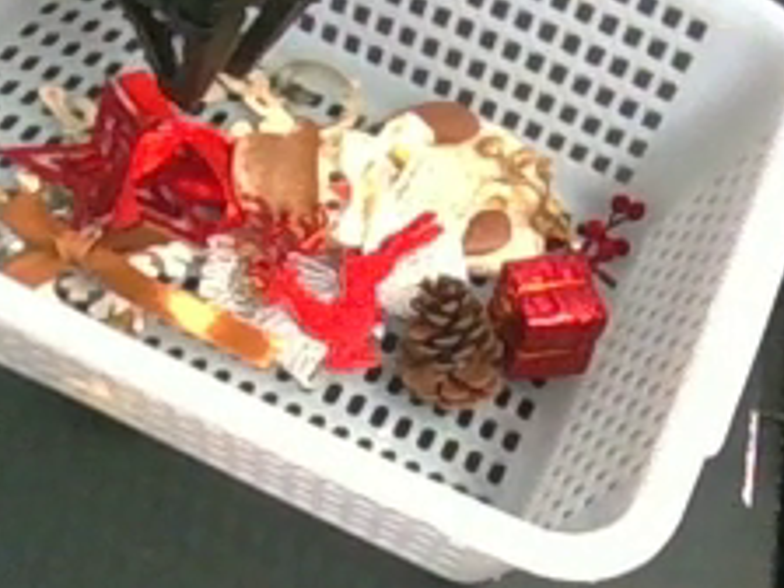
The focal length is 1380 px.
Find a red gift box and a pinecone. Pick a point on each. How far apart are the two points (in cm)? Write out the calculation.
Red gift box: pixel (551, 316), depth ≈ 49.9 cm
Pinecone: pixel (449, 358), depth ≈ 49.6 cm
Offset in the image plane ≈ 4.0 cm
Depth offset = 49.9 − 49.6 = 0.3 cm
Straight-line distance = √(offset in the image plane² + depth offset²) = √(4.0² + 0.3²) = 4.0 cm
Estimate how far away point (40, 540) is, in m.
0.46
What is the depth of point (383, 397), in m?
0.51
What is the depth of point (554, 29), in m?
0.54
